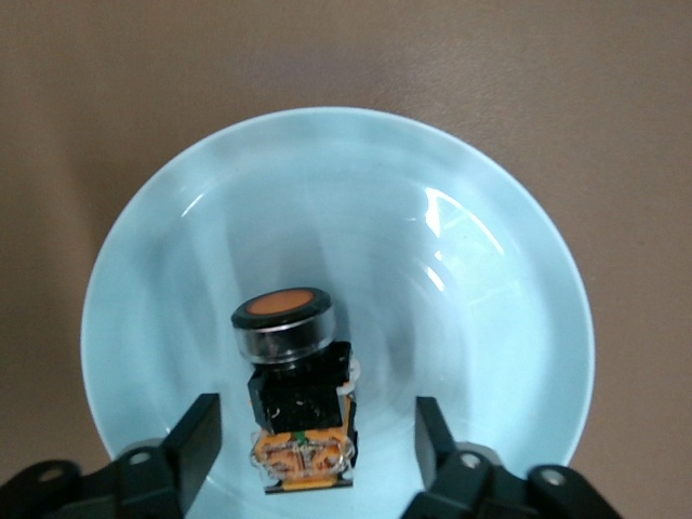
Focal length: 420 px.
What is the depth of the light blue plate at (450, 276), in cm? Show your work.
Real size ≈ 17.9 cm
Edge pixels: (83, 313), (589, 313)
Size in the image = 589 - 83 = 506 px
Depth = focal length · real size / size in the image = 420 · 17.9 / 506 = 14.9 cm
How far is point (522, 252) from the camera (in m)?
0.147
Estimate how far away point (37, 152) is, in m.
0.159
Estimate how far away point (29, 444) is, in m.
0.183
